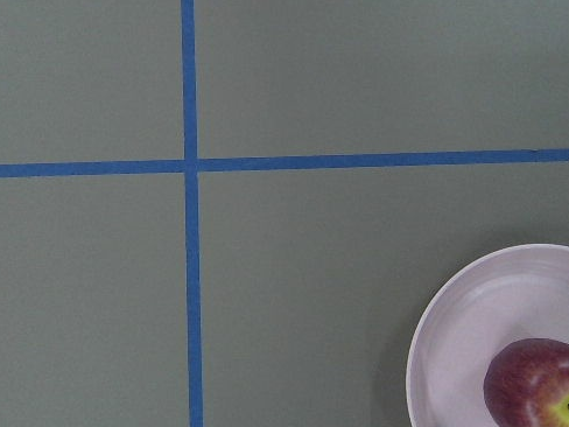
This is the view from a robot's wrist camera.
Input: What's the camera depth reading for the point at (355, 216) (centimeters)? Answer in JSON.
Output: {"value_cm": 42.5}
Input: How far is the point at (18, 315) from me, looking through this camera (centimeters)? Answer in JSON.
Output: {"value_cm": 40.7}
Input: In this picture, how far from the camera is the point at (302, 349) (centimeters)? Answer in JSON.
Output: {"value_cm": 41.4}
Input: Can you tell how far the point at (344, 292) is from the camera (centimeters)? Answer in JSON.
Output: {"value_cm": 41.9}
Input: Distance from the point at (18, 315) to the point at (344, 292) (centimeters)? Answer in JSON.
Output: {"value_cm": 25.0}
Input: How far back from the lens is the point at (247, 426) (centimeters)? Answer in JSON.
Output: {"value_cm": 40.7}
Input: Let me know whether the point at (43, 209) is farther from the camera than 20 centimeters. Answer in JSON.
Output: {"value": true}
